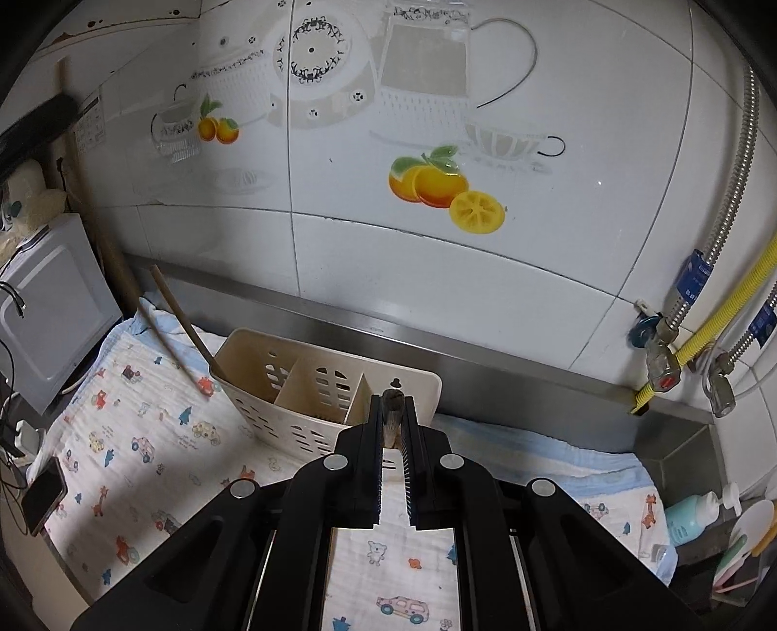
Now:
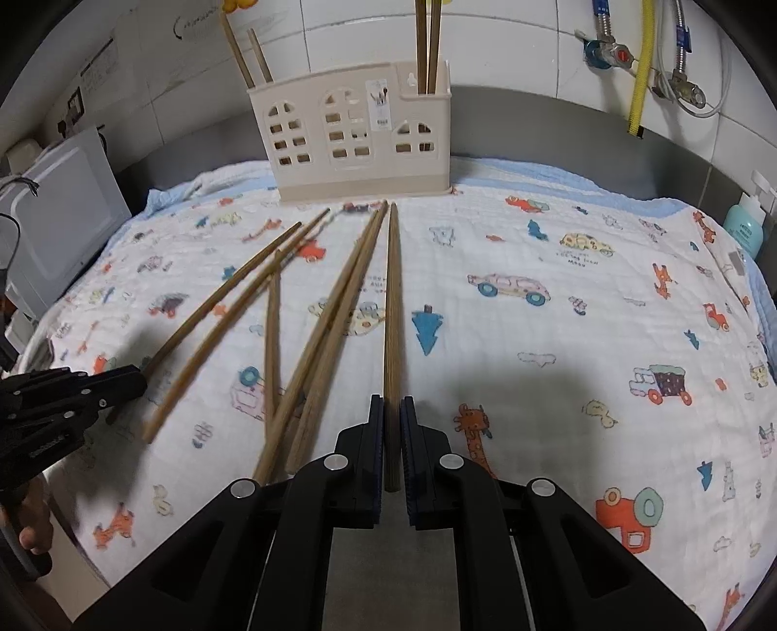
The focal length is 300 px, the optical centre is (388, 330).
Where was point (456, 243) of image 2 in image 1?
[382, 563]
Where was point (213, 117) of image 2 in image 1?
[197, 263]
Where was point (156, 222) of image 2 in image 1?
[144, 357]
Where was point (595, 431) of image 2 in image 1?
out of view
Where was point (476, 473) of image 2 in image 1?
on the gripper
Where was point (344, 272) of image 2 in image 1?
hidden
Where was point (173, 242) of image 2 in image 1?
[161, 430]
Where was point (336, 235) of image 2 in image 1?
hidden
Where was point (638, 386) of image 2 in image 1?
out of view
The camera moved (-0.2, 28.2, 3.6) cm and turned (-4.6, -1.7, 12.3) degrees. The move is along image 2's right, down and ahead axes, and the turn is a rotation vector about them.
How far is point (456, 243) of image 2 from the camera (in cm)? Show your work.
In image 1: (382, 563)
Lens distortion: too large to triangulate
Depth by eye: about 21.9 cm
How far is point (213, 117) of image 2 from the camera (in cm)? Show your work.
In image 1: (197, 263)
Lens distortion: too large to triangulate
Depth by eye: about 33.5 cm
